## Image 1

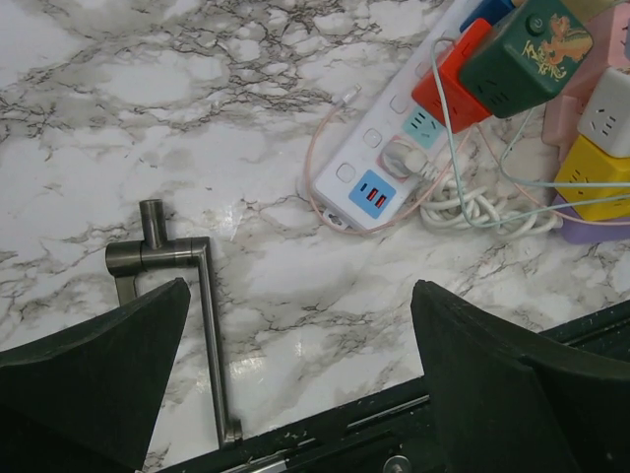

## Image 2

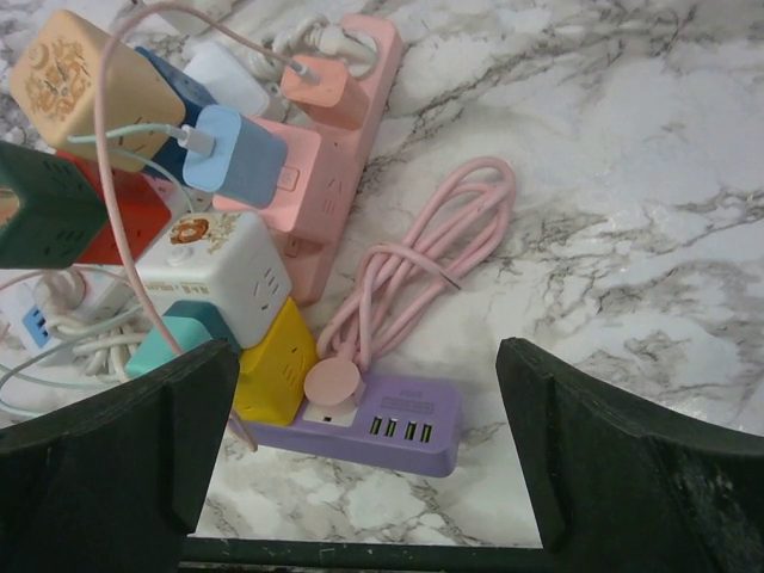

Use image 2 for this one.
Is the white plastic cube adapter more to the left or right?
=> Left.
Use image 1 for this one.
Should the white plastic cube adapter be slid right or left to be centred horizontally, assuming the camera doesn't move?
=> Left.
